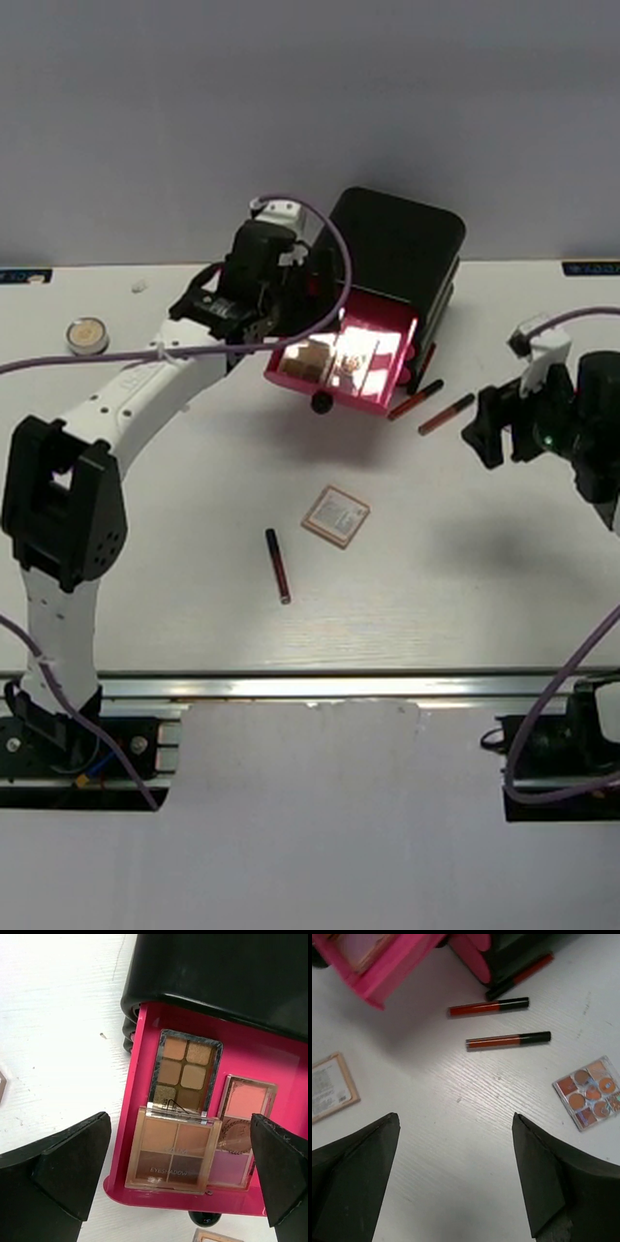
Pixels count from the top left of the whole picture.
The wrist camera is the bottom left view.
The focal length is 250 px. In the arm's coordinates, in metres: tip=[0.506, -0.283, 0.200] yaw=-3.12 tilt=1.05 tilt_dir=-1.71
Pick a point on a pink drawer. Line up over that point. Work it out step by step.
Pink drawer: at (302, 1082)
Where the gripper would land: (164, 1120)
Error right in the picture ~ 0.125 m
Error up in the picture ~ 0.034 m
Picture right, in the arm's axes = (cos(yaw), sin(yaw)) = (cos(-3.12), sin(-3.12)) = (-1.000, -0.022)
Picture up, in the arm's axes = (-sin(yaw), cos(yaw)) = (0.022, -1.000)
Move = error right * picture right + error up * picture up = 0.125 * (-1.000, -0.022) + 0.034 * (0.022, -1.000) = (-0.124, -0.037) m
Goal = tip + move = (0.506, -0.283) + (-0.124, -0.037) = (0.382, -0.320) m
Distance to move = sqrt((-0.124)**2 + (-0.037)**2) = 0.129 m
Lined up to begin with (within 0.02 m)? 0.129 >= 0.02, so no
